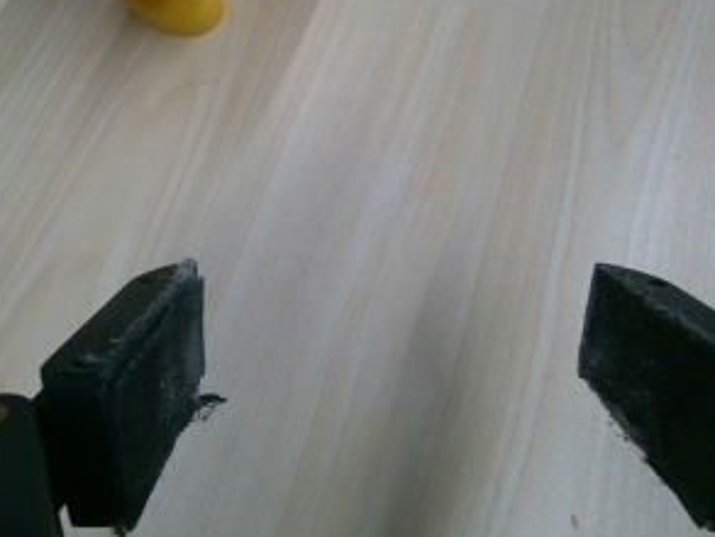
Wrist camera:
### How much distance lies between the surface at (518, 213) and the surface at (472, 147), point to point?
Measured in 3D, the distance from the surface at (518, 213) to the surface at (472, 147) is 31 mm.

### The surface at (518, 213) is further than the surface at (57, 372) by how much?
Behind the surface at (57, 372), at a greater camera distance, sits the surface at (518, 213), by 125 mm.

### Checking: how far is the surface at (621, 32) from my camera right now?
The surface at (621, 32) sits 209 mm from the camera.

### What is the distance between the camera and the surface at (472, 147)?
The surface at (472, 147) lies at roughly 197 mm from the camera.

